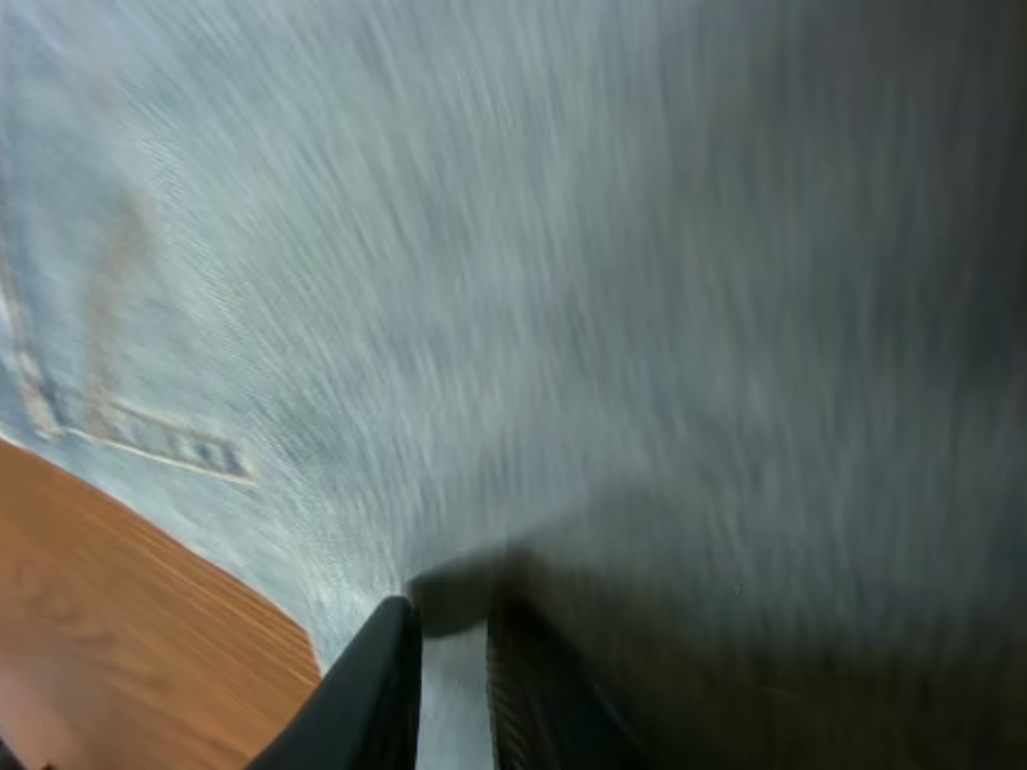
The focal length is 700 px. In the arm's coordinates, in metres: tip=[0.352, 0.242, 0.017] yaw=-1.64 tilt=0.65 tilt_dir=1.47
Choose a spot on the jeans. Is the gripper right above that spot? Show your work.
Jeans: at (632, 287)
Going straight down, the gripper lands at: (534, 556)
Gap right in the image: about 0.011 m
Gap up in the image: about 0.046 m
Image right, in the arm's axes = (cos(yaw), sin(yaw)) = (cos(-1.64), sin(-1.64)) = (-0.069, -0.998)
Image up, in the arm's axes = (-sin(yaw), cos(yaw)) = (0.998, -0.069)
Move = gap right * image right + gap up * image up = 0.011 * (-0.069, -0.998) + 0.046 * (0.998, -0.069) = (0.045, -0.014) m
New position = tip + move = (0.352, 0.242) + (0.045, -0.014) = (0.397, 0.228) m
Length of the move = sqrt(0.045^2 + (-0.014)^2) = 0.047 m
Lined up (within 0.02 m)? 0.047 >= 0.02, so no
